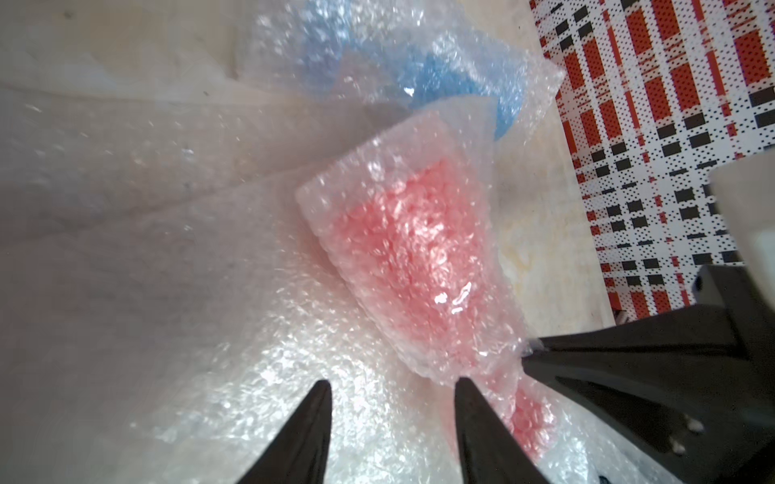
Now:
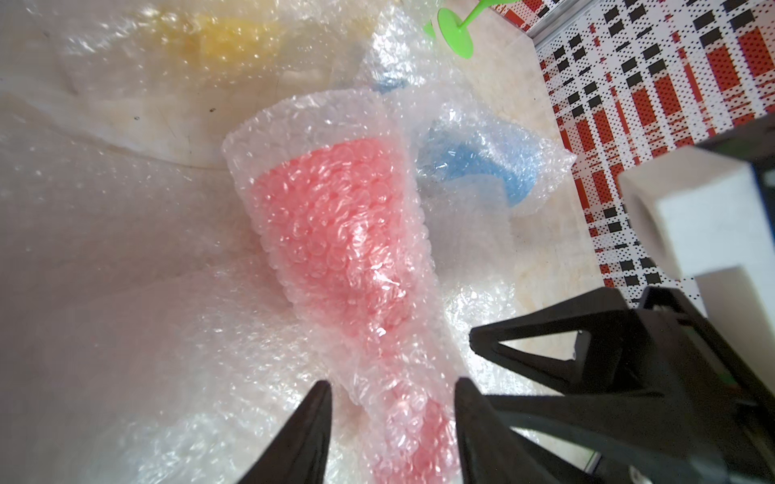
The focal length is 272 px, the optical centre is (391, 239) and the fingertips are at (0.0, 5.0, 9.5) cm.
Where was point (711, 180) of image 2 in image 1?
out of view
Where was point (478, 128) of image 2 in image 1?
[448, 28]
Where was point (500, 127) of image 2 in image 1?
[476, 32]
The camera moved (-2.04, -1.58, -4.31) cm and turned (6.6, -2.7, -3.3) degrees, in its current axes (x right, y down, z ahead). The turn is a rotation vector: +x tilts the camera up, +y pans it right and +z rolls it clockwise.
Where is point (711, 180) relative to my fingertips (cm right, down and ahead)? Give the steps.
Match in image 1: out of view, so can't triangulate
Depth by eye ≈ 7.8 cm
Right of the camera = (x − centre x) × depth ÷ focal length = (711 − 391) × 7.8 ÷ 272 = 9.2 cm
Down from the camera = (y − centre y) × depth ÷ focal length = (180 − 239) × 7.8 ÷ 272 = -1.7 cm
From the fingertips = (right, down, depth) − fingertips = (9.2, -1.7, 7.8) − (0.0, 5.0, 9.5) = (9.2, -6.7, -1.7) cm
Between the fingers? no
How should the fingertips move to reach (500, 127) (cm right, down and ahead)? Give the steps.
Match in image 1: (476, 32)
Lens distortion: small
Without the rotation = (476, 32) rotated by (-6.6, 2.7, 3.3) degrees = (494, 80)
Disparity in y = 80 − 127 = -47 px
Pixels from centre = 80 − 239 = -159 px
Depth = (focal length × move down − pixels from centre × move ahead) ÷ disparity = (272 × (-1.58) − (-159) × (-4.31)) ÷ (-47) = (-429.76 − 685.29) ÷ (-47) = -1115.05 ÷ (-47) = 23.7 cm
Right of the camera ≈ 9.5 cm
Down from the camera ≈ -9.2 cm
From the fingertips = (right, down, depth) − fingertips = (9.5, -9.2, 23.7) − (0.0, 5.0, 9.5) = (9.5, -14.2, 14.2) cm
Between the fingers? no
